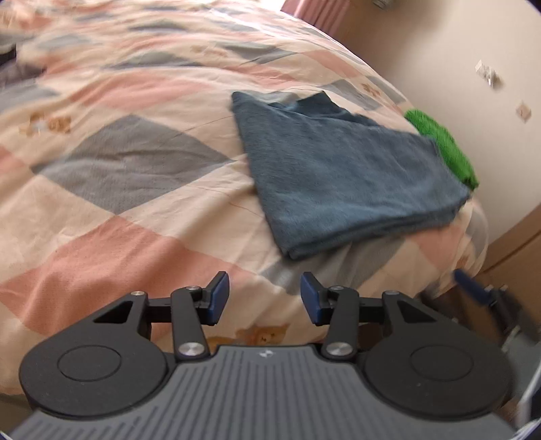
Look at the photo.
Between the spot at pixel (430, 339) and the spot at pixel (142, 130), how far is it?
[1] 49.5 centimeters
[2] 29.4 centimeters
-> [2] 29.4 centimeters
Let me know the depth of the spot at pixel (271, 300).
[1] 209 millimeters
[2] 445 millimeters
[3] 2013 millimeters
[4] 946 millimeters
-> [1] 209 millimeters
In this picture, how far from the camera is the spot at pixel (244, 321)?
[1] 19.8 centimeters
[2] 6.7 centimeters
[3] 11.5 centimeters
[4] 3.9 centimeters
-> [1] 19.8 centimeters
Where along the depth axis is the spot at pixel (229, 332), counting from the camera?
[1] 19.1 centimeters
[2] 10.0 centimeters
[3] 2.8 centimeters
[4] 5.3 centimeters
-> [1] 19.1 centimeters
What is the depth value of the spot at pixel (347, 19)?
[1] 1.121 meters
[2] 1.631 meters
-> [2] 1.631 meters
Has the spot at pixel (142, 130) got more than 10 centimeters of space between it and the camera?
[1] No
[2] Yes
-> [2] Yes
